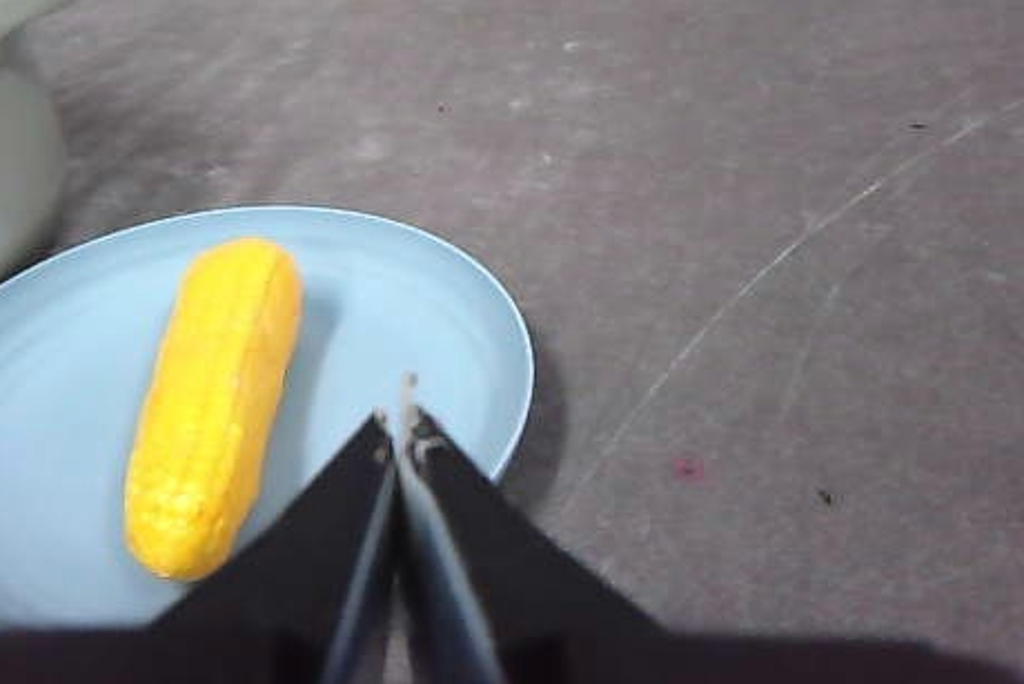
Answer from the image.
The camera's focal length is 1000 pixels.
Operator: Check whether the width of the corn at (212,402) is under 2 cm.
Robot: No.
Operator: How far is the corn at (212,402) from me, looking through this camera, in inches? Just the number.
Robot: 10.9
